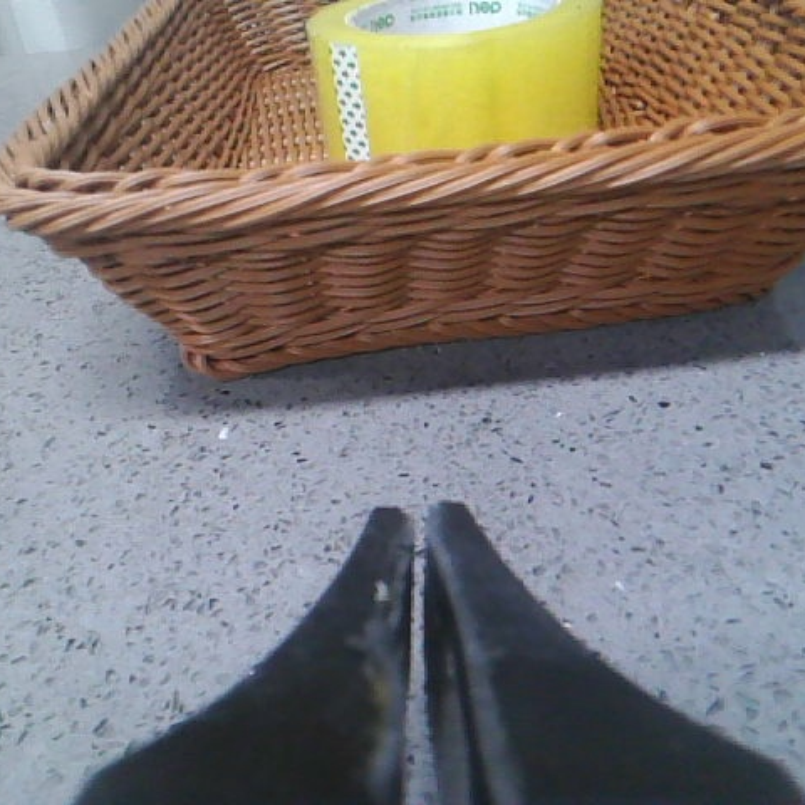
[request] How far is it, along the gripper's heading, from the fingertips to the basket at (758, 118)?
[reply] about 9.2 centimetres
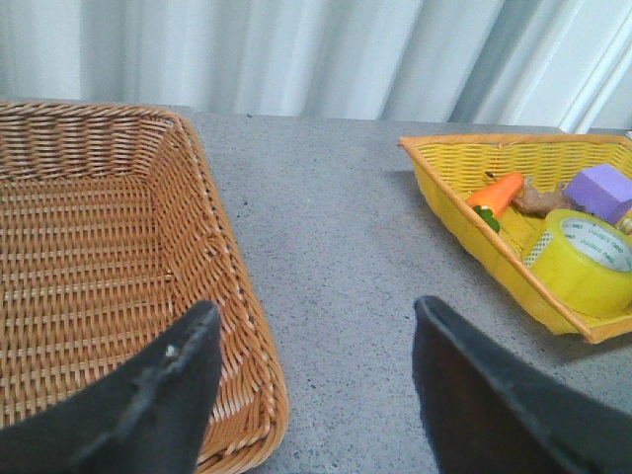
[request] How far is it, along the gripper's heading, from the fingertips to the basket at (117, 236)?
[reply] about 26.4 centimetres
